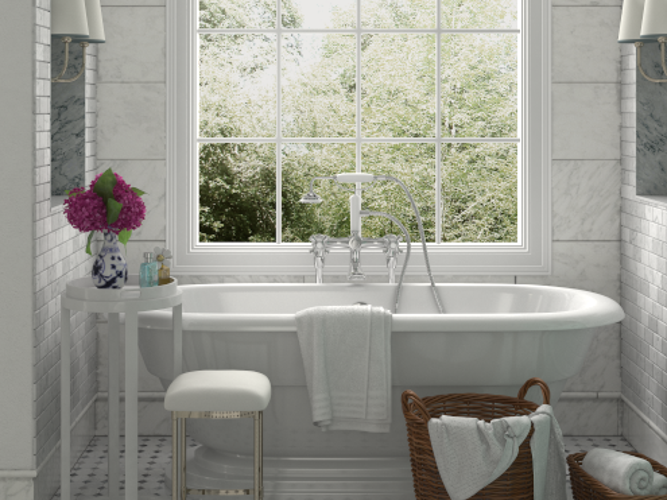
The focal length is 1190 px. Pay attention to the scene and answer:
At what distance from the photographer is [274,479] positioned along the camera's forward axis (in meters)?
4.88

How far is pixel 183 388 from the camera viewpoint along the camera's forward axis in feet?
13.8

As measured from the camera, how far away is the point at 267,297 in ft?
17.8

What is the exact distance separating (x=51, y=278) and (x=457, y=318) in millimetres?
1600

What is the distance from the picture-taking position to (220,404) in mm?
4160

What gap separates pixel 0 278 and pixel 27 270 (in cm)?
10

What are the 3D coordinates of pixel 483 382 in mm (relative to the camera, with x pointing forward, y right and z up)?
(4754, 582, -508)

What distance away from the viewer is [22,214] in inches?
176

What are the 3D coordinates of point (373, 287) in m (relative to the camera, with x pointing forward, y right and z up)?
(5.45, 0.18, -0.17)

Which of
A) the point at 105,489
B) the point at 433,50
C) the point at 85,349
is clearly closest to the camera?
the point at 105,489

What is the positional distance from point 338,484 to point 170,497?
0.68m

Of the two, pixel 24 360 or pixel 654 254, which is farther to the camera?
pixel 654 254

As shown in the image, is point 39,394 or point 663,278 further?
point 663,278

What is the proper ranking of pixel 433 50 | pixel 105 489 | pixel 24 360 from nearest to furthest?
pixel 24 360, pixel 105 489, pixel 433 50

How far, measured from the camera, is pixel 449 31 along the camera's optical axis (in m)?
5.62

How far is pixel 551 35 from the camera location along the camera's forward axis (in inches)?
220

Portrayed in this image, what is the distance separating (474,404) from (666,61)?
5.94ft

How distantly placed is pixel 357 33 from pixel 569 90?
104cm

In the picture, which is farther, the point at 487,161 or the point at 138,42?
the point at 487,161

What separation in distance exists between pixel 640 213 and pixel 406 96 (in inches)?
217

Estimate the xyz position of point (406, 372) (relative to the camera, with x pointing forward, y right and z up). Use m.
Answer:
(4.73, 0.28, -0.47)

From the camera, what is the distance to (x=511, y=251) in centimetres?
571

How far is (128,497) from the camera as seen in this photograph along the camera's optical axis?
4389mm
